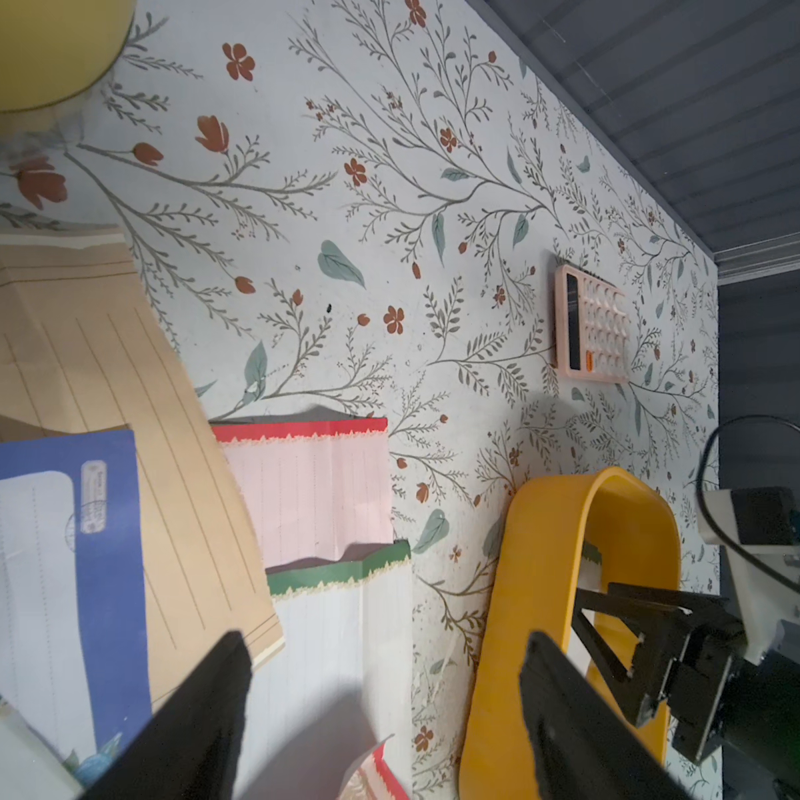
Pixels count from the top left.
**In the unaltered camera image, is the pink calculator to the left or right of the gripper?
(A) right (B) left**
A

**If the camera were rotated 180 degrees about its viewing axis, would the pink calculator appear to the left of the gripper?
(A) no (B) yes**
B

